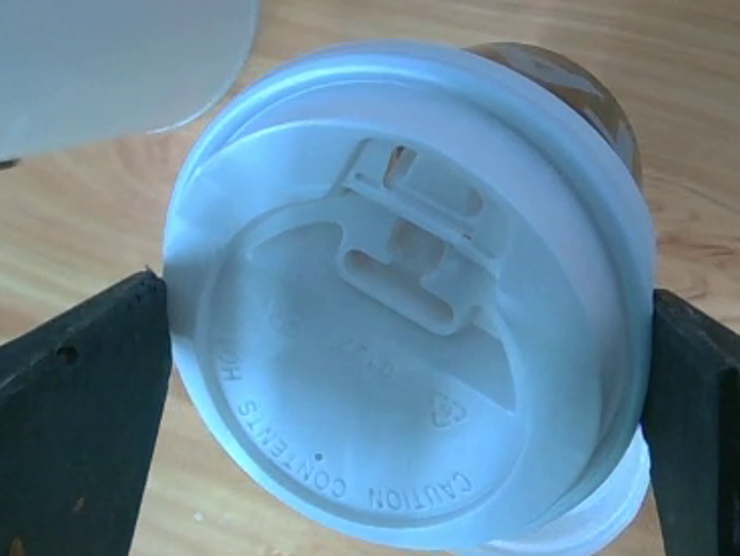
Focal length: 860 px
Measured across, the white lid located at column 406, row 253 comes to 8 centimetres.
